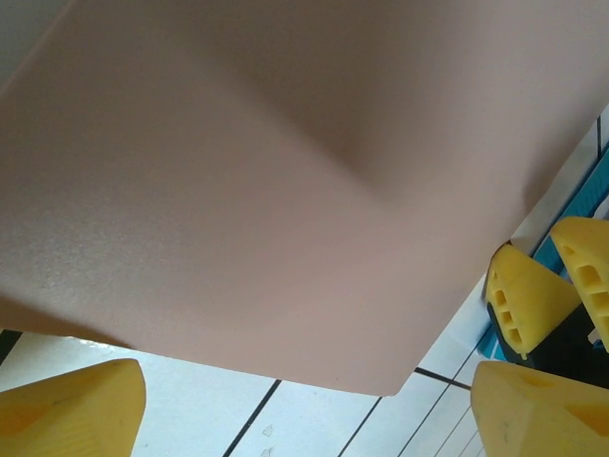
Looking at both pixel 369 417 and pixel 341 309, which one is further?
pixel 369 417

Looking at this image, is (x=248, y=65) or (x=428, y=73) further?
(x=428, y=73)

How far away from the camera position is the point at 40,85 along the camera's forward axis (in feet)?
0.237

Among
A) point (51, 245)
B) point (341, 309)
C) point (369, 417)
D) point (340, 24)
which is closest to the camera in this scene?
point (51, 245)

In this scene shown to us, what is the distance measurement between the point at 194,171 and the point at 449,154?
110 millimetres

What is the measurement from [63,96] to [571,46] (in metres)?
0.216

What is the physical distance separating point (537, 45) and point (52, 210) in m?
0.191

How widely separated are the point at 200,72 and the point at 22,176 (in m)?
0.042

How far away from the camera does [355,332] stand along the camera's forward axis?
0.588 feet

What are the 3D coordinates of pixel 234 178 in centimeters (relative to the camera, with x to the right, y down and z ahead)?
(-1.9, -1.3, 10.5)

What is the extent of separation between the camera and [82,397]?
71 mm

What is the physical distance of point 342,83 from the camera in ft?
0.373

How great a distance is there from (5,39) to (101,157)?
2.5cm

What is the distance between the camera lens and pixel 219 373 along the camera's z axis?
13.7 cm

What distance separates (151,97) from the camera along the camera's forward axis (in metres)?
0.084

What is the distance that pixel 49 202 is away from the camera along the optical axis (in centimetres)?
8.1

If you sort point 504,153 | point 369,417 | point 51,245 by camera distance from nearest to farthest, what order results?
point 51,245, point 504,153, point 369,417

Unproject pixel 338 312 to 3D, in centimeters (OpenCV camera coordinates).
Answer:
(1.4, 3.5, 16.4)

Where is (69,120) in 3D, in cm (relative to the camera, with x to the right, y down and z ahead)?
(-4.6, -2.1, 7.7)

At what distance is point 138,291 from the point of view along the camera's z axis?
0.336ft

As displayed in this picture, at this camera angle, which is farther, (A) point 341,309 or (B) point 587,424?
(A) point 341,309

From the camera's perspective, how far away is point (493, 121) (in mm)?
174

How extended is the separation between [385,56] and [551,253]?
0.241 meters
